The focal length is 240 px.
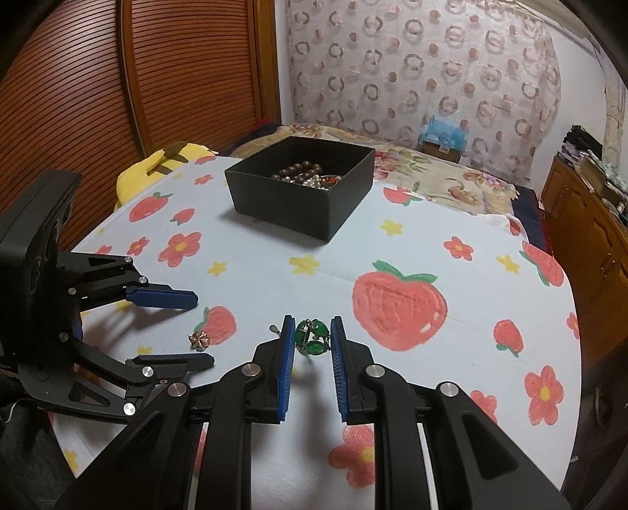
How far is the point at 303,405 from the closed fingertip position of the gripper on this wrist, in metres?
0.052

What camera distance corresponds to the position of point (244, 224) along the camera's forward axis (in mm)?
262

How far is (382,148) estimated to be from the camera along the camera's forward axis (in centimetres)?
115.8

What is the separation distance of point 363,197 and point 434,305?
158mm

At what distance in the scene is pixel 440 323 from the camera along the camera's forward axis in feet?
0.546

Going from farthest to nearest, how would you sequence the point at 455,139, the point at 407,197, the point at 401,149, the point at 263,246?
the point at 455,139, the point at 401,149, the point at 407,197, the point at 263,246

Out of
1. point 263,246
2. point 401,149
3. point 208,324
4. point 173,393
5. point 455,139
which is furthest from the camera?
point 455,139

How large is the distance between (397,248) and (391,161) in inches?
39.19

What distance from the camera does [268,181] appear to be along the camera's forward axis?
0.217 m

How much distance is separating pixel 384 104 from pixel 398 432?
2.141 m

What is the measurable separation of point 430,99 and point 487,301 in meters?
1.958

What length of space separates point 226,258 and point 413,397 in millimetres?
204

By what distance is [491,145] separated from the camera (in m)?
1.334

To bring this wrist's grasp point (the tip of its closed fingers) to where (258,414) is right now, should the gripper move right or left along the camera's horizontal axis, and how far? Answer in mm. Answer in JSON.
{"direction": "left", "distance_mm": 18}

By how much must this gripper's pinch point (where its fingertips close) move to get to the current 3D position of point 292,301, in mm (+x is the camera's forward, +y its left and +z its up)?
(60, 17, 7)

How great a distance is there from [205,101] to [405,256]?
1121mm

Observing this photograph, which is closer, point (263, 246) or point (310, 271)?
point (310, 271)

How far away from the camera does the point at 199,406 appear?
6.5cm

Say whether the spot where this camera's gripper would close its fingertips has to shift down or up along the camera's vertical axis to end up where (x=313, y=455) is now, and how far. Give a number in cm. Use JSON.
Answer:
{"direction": "down", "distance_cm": 7.7}

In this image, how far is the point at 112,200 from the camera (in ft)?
2.211

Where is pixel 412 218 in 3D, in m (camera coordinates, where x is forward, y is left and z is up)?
(0.257, -0.114, 0.053)

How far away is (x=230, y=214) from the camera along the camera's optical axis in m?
0.279

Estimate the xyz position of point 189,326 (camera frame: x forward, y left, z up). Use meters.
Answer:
(0.174, 0.100, -0.050)

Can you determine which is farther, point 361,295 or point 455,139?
point 455,139

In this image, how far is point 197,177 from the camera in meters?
0.370

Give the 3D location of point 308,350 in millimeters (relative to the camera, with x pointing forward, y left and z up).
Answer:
(123, 2, -46)
